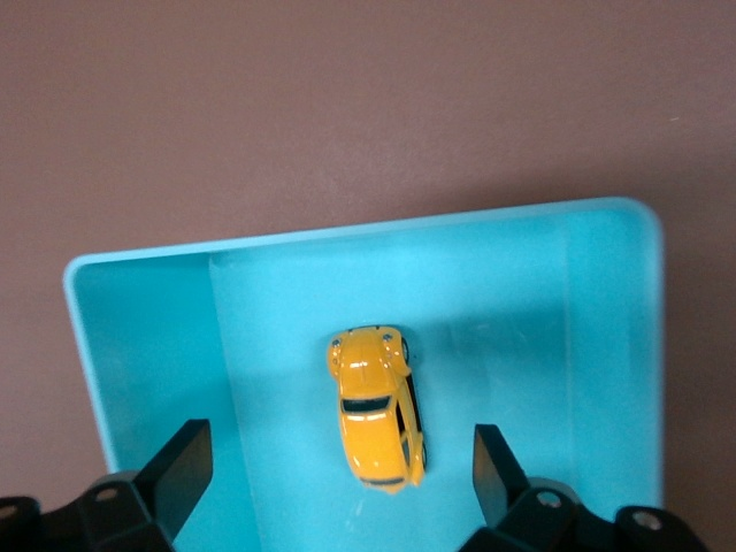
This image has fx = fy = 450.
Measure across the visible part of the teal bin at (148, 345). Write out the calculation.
True size ≈ 24.4 cm
Edges: (97, 423), (661, 359)
Apparent size = √((661 - 97)² + (423 - 359)²) = 568 px
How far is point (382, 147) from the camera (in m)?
0.256
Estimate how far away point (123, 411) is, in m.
0.219
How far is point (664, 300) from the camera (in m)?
0.241
